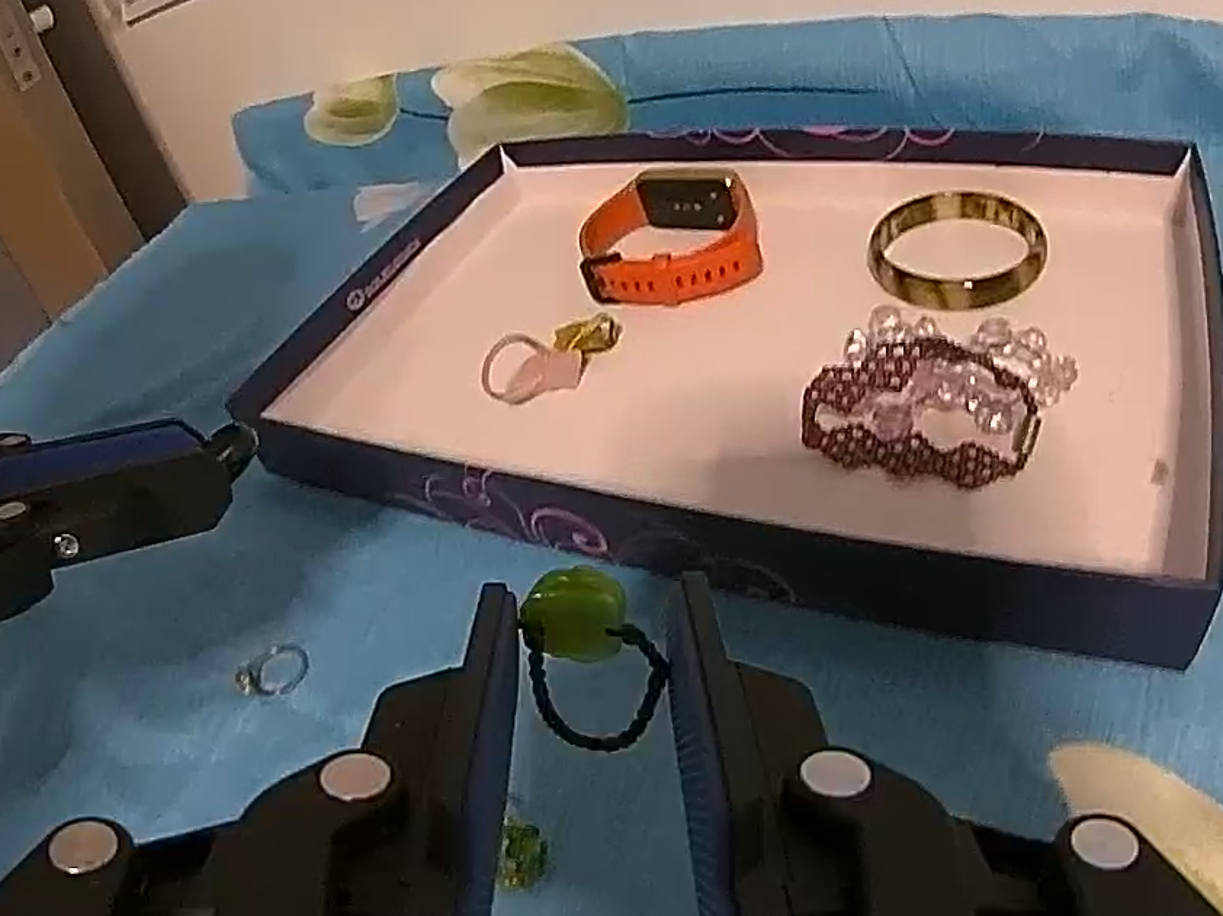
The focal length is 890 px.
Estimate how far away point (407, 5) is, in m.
0.487
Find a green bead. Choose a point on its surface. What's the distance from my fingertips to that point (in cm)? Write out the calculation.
Where the fingertips would meet: pixel (594, 635), depth ≈ 12.9 cm
Green bead: pixel (568, 614), depth ≈ 12.3 cm
Ahead = object depth − fingertip depth = 12.3 − 12.9 = -0.6 cm
Right of the fingertips ≈ -0.4 cm
Down from the fingertips ≈ -0.5 cm
Distance = √(ahead² + right² + down²) = √((-0.6)² + (-0.4)² + (-0.5)²) = 0.9 cm
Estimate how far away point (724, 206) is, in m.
0.329
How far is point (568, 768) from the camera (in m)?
0.188
